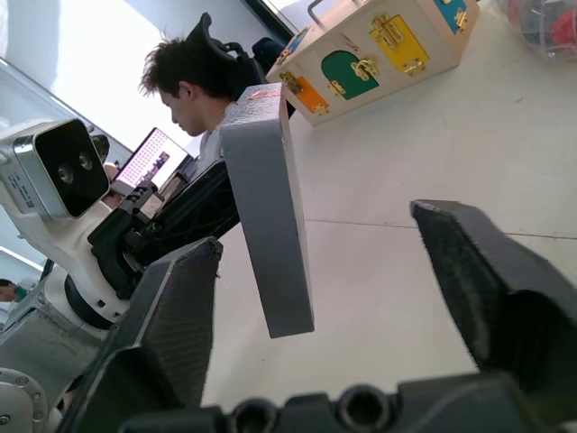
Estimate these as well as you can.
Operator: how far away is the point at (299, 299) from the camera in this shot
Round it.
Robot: 0.11 m
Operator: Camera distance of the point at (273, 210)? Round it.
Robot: 0.10 m
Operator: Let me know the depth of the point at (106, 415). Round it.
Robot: 0.06 m
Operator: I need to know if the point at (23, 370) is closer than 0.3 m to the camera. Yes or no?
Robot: Yes
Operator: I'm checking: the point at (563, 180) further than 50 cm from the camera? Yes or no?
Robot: No
